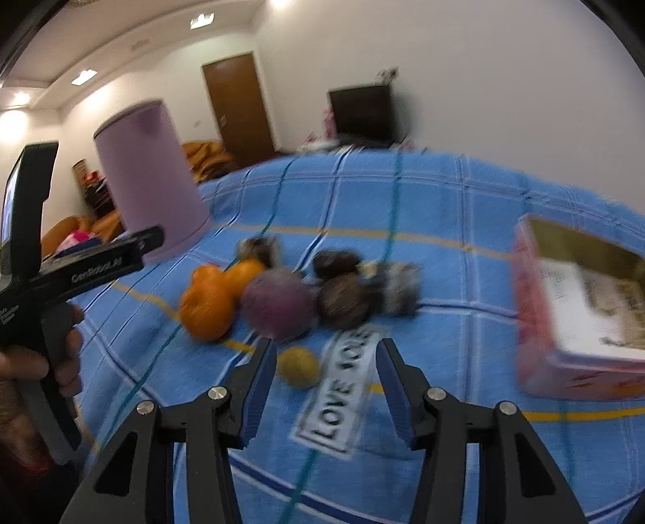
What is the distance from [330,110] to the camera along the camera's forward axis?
2063mm

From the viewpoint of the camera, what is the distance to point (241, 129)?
3814 millimetres

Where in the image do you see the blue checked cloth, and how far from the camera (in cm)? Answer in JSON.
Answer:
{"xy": [445, 210], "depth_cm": 24.6}

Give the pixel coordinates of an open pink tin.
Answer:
[585, 309]

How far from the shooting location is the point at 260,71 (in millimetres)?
3399

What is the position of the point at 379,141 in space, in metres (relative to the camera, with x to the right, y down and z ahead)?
(0.408, -0.875, 1.655)

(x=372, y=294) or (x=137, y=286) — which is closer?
(x=372, y=294)

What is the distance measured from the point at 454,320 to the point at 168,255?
368 millimetres

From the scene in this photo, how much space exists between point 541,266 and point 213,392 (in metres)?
0.20

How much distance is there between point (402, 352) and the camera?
15.1 centimetres

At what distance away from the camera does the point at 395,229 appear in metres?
0.26

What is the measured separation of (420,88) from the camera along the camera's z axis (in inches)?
48.35

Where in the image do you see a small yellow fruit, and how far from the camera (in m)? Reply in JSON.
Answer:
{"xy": [299, 366], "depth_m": 0.142}

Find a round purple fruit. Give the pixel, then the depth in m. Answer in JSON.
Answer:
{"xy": [276, 305], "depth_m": 0.158}

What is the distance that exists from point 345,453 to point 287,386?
58mm

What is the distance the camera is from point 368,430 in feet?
0.37

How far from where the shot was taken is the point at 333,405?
130 millimetres

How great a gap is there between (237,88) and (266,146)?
123.9 centimetres

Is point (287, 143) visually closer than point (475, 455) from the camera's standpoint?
No

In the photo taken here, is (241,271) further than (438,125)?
No

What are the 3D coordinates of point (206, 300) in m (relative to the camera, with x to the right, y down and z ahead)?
(-0.091, 0.029, 0.181)
